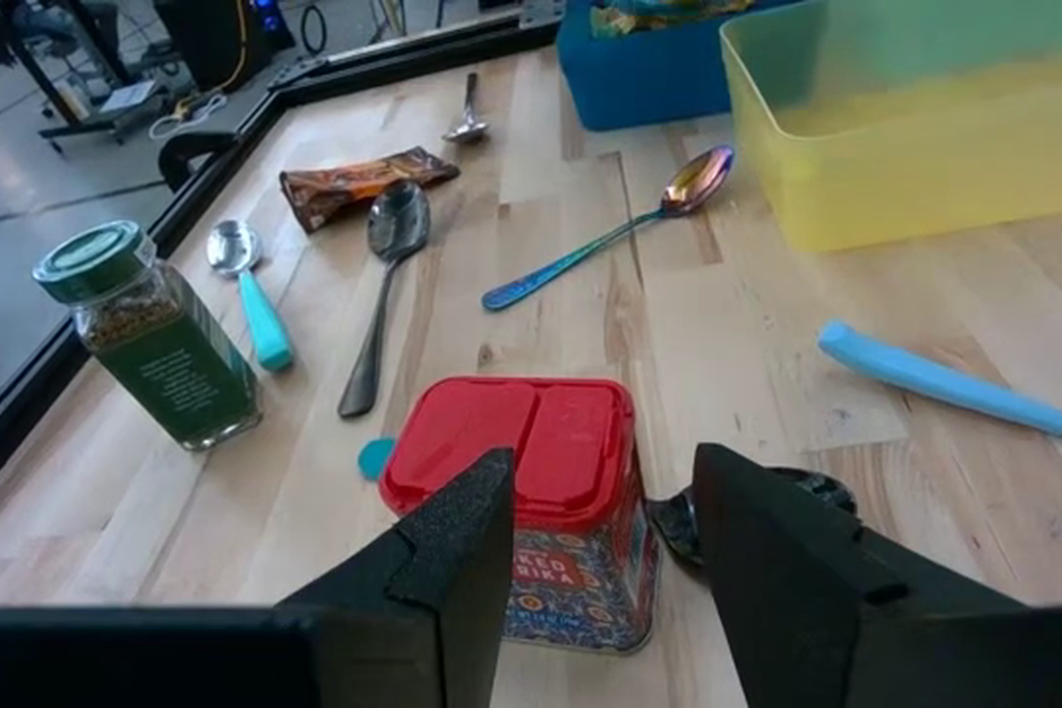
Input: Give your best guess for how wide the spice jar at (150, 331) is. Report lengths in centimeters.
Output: 4.8cm
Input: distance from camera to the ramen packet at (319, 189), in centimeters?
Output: 45.2cm
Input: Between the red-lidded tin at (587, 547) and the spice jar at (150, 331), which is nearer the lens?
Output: The red-lidded tin
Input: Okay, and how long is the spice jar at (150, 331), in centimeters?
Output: 11.1cm
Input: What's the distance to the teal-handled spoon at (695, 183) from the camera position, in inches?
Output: 14.6in
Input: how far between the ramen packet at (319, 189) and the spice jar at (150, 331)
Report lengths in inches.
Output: 8.1in
